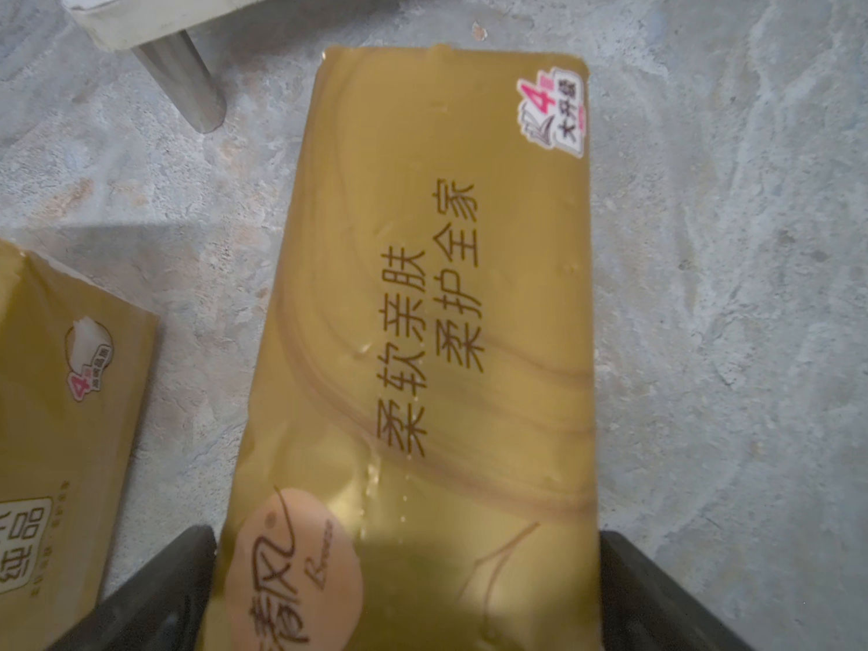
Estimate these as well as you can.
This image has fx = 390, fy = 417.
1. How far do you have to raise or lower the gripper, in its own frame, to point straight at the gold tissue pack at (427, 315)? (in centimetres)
5.0 up
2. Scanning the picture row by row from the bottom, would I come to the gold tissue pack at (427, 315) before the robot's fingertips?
No
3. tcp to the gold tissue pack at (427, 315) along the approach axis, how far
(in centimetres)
1.5
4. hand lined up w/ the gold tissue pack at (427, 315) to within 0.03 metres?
No
